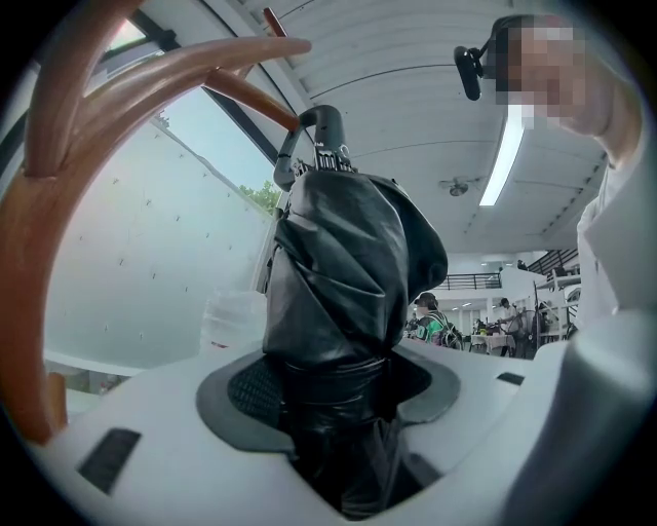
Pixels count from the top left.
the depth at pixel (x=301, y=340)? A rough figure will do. 0.07 meters
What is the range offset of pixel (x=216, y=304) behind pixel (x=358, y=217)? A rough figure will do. 0.31 meters
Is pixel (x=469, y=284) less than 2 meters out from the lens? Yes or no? no
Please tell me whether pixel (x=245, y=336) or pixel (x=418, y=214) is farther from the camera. pixel (x=245, y=336)
